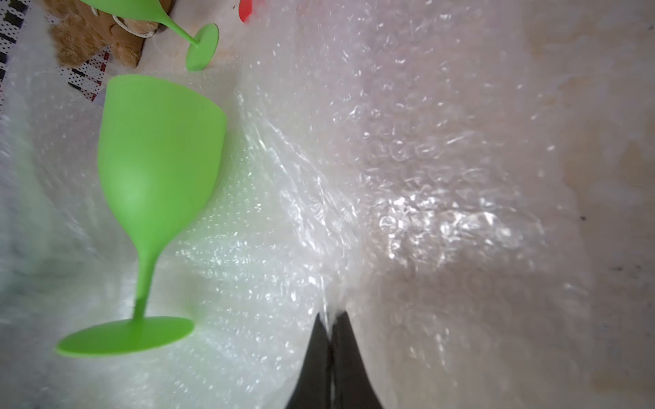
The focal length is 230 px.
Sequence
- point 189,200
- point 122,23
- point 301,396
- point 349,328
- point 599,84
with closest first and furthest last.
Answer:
point 301,396, point 349,328, point 599,84, point 189,200, point 122,23

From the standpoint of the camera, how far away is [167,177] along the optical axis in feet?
0.554

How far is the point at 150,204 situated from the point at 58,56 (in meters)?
0.570

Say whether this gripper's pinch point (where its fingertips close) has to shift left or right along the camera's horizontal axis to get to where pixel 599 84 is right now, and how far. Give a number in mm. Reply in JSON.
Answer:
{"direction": "right", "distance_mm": 142}

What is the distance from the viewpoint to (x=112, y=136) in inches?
6.42

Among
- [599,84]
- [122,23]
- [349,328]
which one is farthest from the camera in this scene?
[122,23]

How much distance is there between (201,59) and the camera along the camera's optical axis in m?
0.341

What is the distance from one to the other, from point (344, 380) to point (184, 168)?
0.574 feet

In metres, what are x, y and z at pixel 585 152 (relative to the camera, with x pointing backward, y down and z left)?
(-0.116, -0.023, -0.130)

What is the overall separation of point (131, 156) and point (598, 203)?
0.274m

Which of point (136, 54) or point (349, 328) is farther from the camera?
point (136, 54)

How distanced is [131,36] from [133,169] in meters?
0.469

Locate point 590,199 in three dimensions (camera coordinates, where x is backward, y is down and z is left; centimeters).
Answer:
(-11.1, -0.1, -12.7)

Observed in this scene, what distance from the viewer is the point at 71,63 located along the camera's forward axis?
47.5 cm

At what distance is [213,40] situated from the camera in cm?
33.3

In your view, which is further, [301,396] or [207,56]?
[207,56]

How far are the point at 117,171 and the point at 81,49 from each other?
551 mm

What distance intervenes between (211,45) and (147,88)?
222 millimetres

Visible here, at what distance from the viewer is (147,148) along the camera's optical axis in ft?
0.533

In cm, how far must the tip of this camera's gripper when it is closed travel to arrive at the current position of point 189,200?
14.8

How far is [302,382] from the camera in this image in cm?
6.2

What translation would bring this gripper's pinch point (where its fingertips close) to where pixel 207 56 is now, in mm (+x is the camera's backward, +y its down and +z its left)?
(-238, -247, 178)

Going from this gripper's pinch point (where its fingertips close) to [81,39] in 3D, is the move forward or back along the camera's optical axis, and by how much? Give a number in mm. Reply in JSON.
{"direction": "forward", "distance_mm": 368}

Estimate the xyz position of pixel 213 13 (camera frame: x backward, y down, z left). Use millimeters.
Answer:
(-355, -272, 181)

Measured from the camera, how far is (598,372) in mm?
104

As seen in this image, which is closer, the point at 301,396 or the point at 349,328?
the point at 301,396

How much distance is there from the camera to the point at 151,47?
44.8 cm
